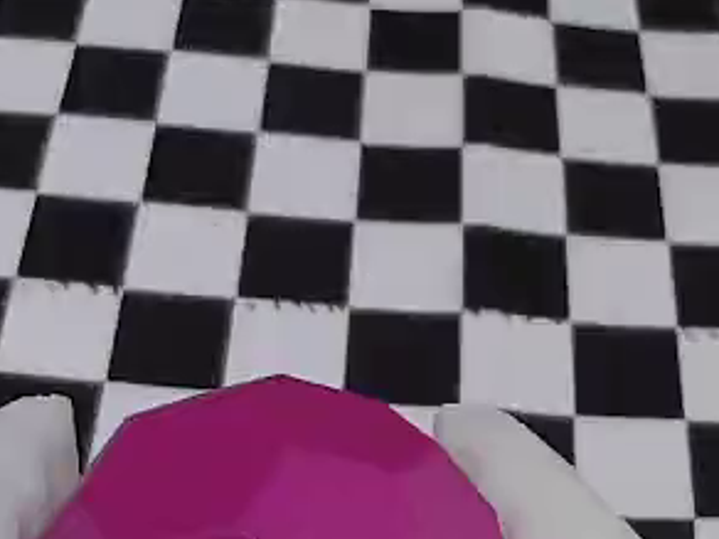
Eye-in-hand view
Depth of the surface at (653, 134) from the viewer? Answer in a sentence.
From the viewpoint of this photo, the surface at (653, 134) is 27.0cm away.
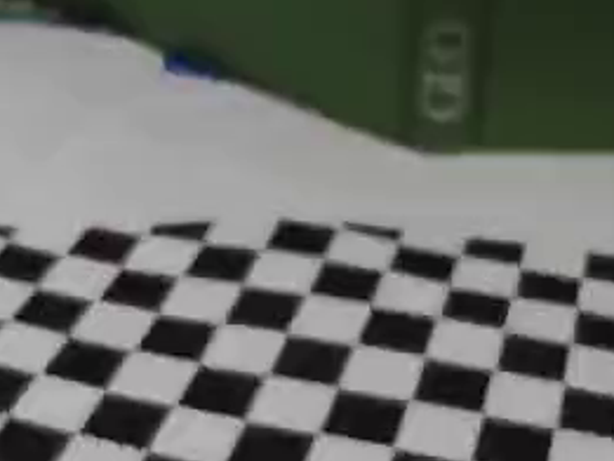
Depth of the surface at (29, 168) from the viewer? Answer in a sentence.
From the viewpoint of this photo, the surface at (29, 168) is 45.1cm away.
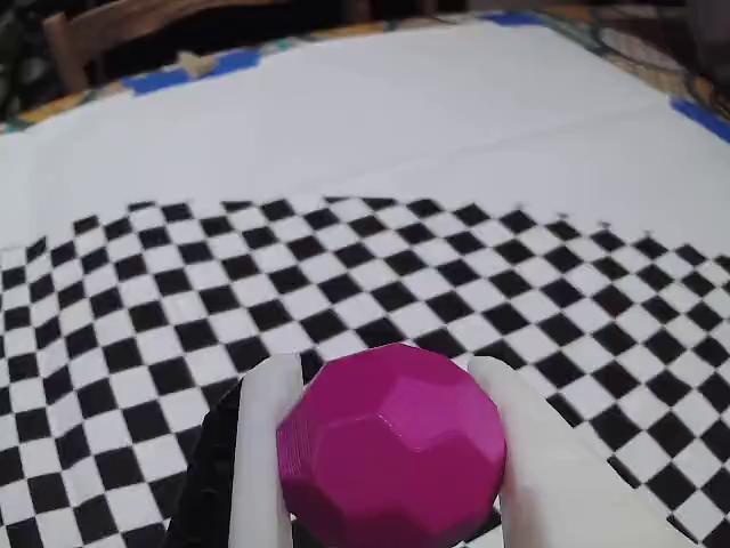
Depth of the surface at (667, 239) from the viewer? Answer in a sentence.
From the viewpoint of this photo, the surface at (667, 239) is 36.8cm away.
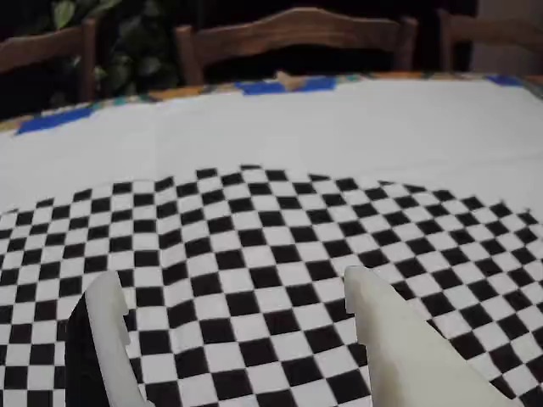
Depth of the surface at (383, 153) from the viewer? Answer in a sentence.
From the viewpoint of this photo, the surface at (383, 153) is 47.2cm away.
